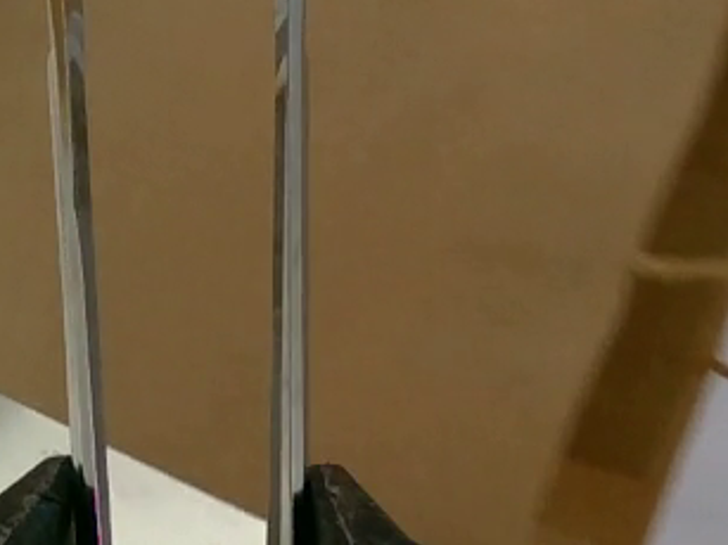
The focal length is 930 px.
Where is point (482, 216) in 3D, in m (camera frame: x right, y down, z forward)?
(0.029, -0.013, 0.241)

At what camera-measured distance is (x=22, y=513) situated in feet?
0.367

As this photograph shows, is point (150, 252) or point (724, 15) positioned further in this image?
point (150, 252)

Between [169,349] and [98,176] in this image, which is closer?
[169,349]

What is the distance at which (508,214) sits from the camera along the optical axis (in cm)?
23.9

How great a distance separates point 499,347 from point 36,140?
0.684 ft

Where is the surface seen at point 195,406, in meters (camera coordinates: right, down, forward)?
(-0.049, 0.039, 0.265)

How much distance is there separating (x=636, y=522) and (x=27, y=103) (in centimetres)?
26.6

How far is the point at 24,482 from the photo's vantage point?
0.413ft

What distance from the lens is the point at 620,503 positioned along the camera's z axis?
0.948 feet

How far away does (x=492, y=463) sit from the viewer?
22.0 centimetres

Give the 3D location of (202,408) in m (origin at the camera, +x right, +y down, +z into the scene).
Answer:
(-0.046, 0.039, 0.264)

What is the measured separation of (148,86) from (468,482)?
182mm

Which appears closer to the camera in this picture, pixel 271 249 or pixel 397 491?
pixel 397 491

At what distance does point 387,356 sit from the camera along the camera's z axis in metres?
0.240

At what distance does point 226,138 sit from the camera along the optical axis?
0.299 m

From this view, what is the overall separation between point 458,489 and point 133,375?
10.9 centimetres

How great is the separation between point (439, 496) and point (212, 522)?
44.0cm

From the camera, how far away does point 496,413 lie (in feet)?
0.733

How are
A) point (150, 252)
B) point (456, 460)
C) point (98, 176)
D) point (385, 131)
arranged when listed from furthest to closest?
1. point (98, 176)
2. point (150, 252)
3. point (385, 131)
4. point (456, 460)

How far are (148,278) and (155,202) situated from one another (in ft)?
0.090

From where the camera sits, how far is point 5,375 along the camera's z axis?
318 mm

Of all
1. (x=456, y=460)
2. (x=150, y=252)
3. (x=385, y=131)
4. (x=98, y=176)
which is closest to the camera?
(x=456, y=460)
